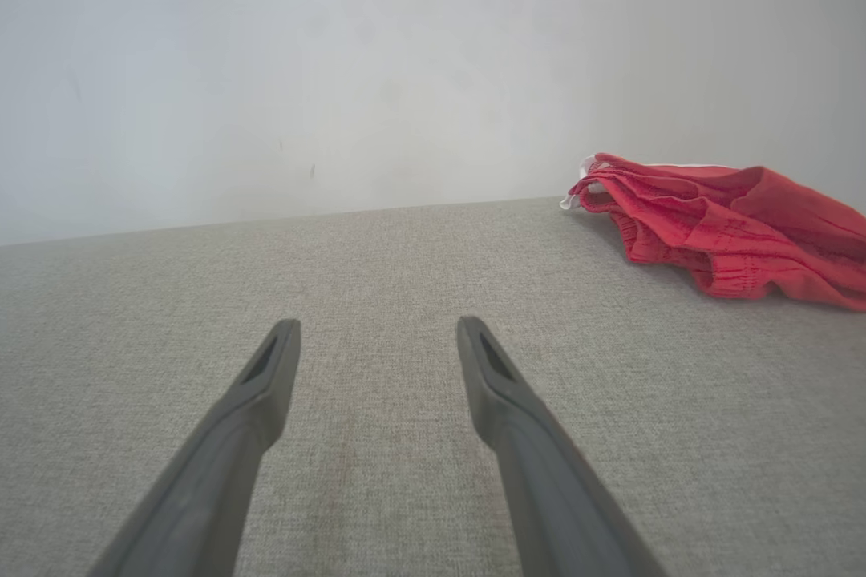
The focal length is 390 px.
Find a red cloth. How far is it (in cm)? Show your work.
Pixel: (732, 223)
Edges: (732, 297), (745, 169)
Span in pixels = sqrt((745 - 732)^2 + (297 - 169)^2) = 129 px
Actual span ≈ 6.4 cm
Distance from the camera = focal length * actual span / span in pixels = 390 * 6.4 / 129 = 19.3 cm
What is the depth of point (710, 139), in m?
0.466
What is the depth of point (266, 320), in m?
0.224
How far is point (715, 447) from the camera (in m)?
0.145
